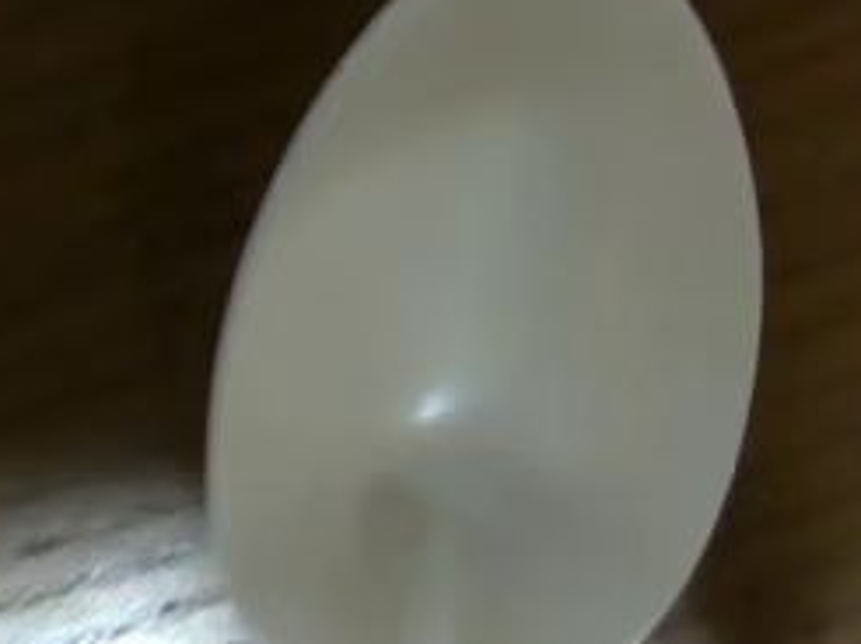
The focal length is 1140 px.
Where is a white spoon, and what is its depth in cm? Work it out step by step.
Position in the image: (491, 323)
Endpoints: (211, 426), (700, 548)
Span in the image = √((700 - 211)² + (548 - 426)²) = 504 px
True span ≈ 4.1 cm
Depth = focal length · true span / span in the image = 1140 · 4.1 / 504 = 9.3 cm
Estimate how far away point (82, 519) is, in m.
0.092
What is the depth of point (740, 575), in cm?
9.7
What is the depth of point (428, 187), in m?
0.081
